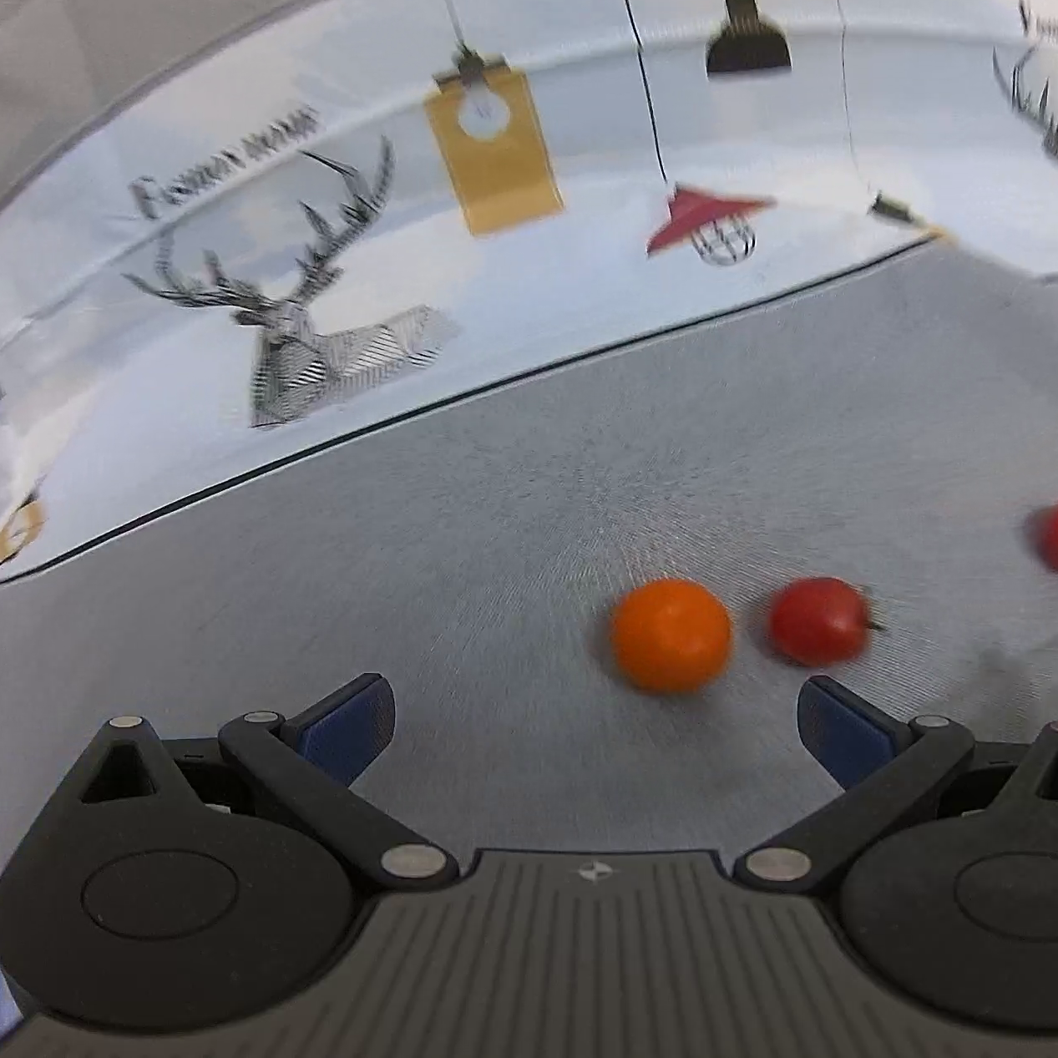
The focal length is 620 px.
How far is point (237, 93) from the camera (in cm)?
23.6
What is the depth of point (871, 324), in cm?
25.9
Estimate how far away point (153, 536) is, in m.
0.255
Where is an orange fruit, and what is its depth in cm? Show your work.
Location: (670, 630)
Opposite edges: (610, 635), (731, 635)
Size in the image = 731 − 610 = 121 px
Actual size ≈ 3.7 cm
Distance from the camera = focal length × actual size / size in the image = 620 × 3.7 / 121 = 19.0 cm
